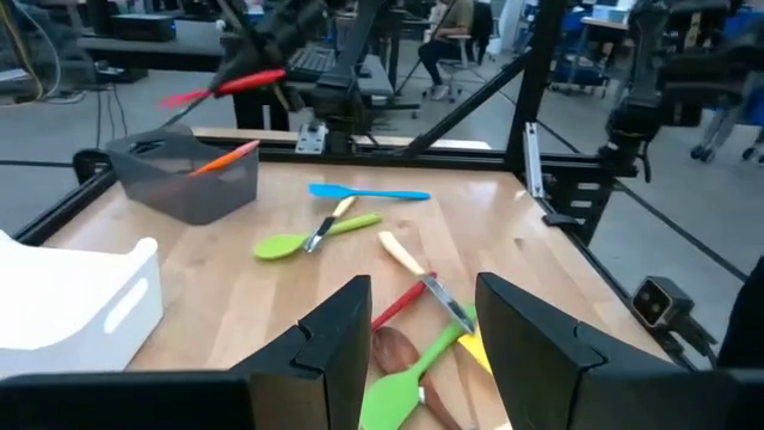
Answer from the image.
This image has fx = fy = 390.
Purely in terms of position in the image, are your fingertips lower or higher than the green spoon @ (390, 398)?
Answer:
higher
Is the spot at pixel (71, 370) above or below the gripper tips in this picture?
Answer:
below
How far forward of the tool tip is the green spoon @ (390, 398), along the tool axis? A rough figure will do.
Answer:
approx. 6 in
